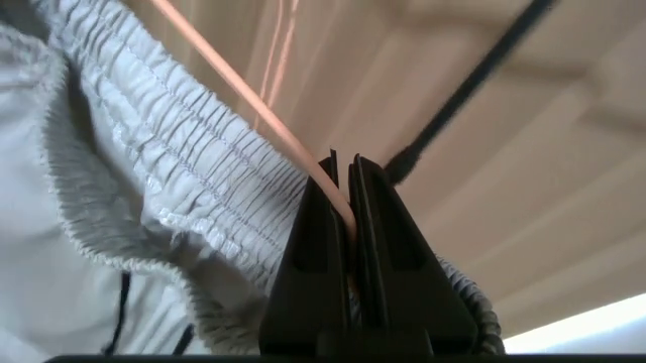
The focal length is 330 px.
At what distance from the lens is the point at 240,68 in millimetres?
623
